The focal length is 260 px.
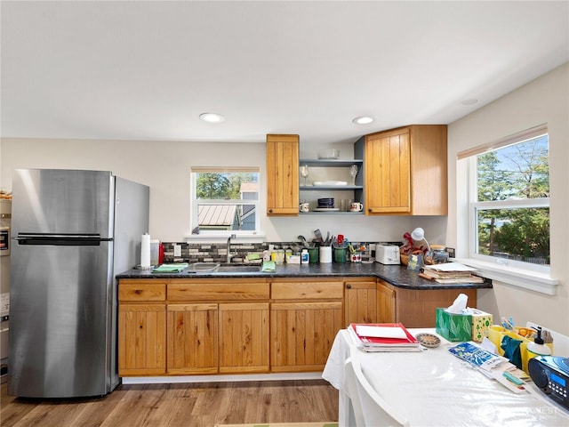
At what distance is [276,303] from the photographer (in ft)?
7.20

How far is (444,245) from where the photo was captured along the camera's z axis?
245 cm

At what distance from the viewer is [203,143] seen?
2.85 m

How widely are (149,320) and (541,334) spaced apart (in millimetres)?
2451

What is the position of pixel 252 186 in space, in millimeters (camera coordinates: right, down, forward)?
(-369, -309, 2912)

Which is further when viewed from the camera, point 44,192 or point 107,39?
point 44,192

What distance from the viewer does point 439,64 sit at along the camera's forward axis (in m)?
1.42

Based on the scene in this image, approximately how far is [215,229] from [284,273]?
3.56 feet

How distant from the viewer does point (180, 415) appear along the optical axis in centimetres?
183

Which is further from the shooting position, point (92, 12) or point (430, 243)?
point (430, 243)

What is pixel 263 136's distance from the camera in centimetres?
264

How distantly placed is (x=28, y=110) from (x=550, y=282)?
3812 mm

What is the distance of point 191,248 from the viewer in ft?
9.19

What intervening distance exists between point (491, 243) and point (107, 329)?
315cm

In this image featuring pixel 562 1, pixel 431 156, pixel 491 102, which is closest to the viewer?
pixel 562 1

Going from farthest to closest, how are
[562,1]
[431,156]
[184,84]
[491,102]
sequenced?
[431,156] > [491,102] > [184,84] > [562,1]

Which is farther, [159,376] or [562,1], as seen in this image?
[159,376]

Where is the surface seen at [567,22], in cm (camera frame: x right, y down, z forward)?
(124, -84, 112)

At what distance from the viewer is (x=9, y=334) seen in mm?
1953

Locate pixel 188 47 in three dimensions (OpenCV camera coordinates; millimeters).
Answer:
(-482, -829, 1279)

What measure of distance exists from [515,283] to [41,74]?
3.27 m

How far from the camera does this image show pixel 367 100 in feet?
6.10

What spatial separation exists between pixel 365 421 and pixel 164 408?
1841 millimetres
